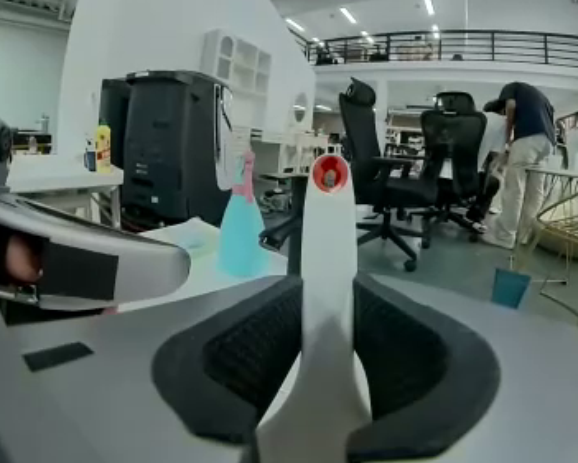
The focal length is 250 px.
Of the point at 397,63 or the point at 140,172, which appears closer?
the point at 140,172

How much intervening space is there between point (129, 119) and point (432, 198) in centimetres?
196.3

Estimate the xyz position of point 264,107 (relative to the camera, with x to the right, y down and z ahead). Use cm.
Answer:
(-40.4, -174.1, 328.9)

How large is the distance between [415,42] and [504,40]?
7.272 ft

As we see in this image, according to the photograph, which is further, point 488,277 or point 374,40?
point 374,40

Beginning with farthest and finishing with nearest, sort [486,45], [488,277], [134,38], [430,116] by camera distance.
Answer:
[486,45]
[134,38]
[430,116]
[488,277]

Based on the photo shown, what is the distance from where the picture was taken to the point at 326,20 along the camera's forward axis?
18.258 feet

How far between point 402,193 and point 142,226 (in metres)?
1.608

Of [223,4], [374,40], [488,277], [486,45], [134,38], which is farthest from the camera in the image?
[374,40]

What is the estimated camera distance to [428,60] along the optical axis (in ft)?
14.086

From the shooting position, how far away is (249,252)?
15.99 inches

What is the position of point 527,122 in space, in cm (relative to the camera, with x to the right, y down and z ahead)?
(170.1, -65.6, 116.4)

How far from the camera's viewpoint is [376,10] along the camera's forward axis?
4645 millimetres

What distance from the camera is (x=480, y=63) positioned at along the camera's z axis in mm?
3466

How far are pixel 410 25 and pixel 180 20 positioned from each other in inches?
242.69

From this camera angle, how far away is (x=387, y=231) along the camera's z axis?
150.8 centimetres

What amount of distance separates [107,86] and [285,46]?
9.935ft

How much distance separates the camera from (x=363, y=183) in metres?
1.389

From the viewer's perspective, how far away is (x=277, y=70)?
3353 mm

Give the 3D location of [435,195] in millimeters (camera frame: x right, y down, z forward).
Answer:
(857, -174, 1304)

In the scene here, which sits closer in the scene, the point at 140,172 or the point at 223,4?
the point at 140,172

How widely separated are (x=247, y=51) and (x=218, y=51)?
52.1cm

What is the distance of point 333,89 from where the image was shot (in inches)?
235.75
